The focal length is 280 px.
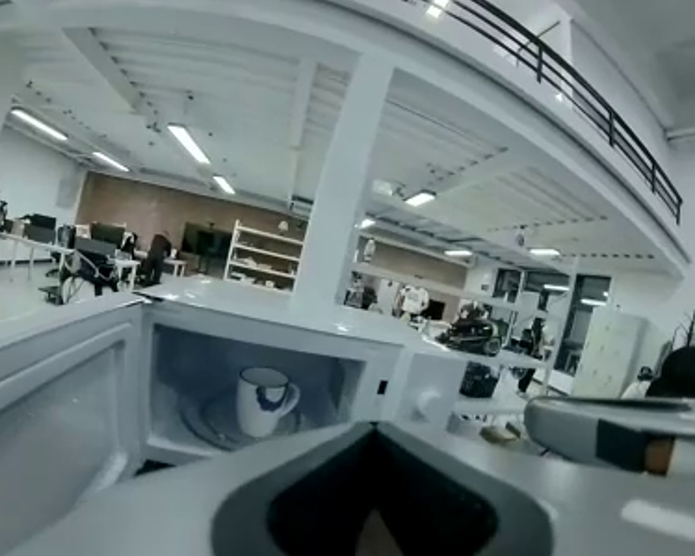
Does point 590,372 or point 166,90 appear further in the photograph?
point 590,372

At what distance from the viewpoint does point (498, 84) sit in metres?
1.50

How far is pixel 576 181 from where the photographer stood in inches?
71.09

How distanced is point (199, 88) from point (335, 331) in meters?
3.14

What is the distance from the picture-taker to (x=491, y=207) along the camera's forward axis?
143.32 inches

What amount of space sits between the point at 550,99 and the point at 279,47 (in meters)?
1.83

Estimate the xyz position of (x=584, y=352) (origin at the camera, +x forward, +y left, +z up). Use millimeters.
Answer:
(3693, -3970, -1236)

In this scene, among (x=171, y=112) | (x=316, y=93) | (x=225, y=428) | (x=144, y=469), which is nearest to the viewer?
(x=144, y=469)

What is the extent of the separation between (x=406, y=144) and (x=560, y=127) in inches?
56.92

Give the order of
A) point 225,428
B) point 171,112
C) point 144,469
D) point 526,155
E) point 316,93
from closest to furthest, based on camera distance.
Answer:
point 144,469
point 225,428
point 526,155
point 316,93
point 171,112

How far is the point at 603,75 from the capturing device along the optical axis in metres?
2.21

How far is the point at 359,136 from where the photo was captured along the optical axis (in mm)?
1355

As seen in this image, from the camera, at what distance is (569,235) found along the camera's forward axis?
11.640ft

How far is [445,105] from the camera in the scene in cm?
157.0

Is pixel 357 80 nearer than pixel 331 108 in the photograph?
Yes

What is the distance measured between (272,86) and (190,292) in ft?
8.35

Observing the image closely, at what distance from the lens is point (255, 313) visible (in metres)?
0.34

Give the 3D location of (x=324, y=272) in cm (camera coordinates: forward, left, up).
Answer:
(137.2, 11.4, 2.8)

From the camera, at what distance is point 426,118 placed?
213.9 centimetres

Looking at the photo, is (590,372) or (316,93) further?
(590,372)

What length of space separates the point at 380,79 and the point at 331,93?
38.70 inches

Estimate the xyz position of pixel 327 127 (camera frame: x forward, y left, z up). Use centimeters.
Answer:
(274.4, 22.0, 156.3)

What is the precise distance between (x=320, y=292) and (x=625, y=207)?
289.7 centimetres
